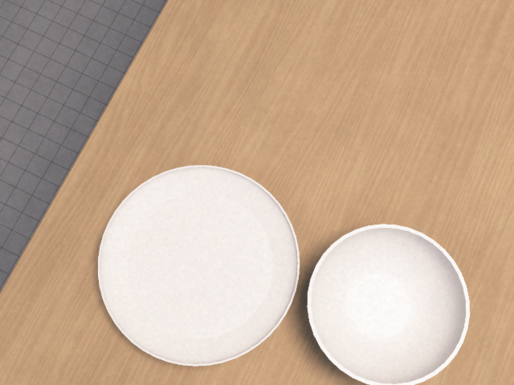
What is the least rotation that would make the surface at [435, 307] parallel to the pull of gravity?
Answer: 48°.
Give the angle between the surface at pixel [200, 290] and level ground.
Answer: 0°.
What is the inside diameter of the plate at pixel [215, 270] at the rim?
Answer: 7 inches.
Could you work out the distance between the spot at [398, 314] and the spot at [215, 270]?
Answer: 7 inches.
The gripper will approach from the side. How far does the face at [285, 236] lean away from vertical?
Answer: 60°.
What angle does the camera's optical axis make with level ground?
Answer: 76°.
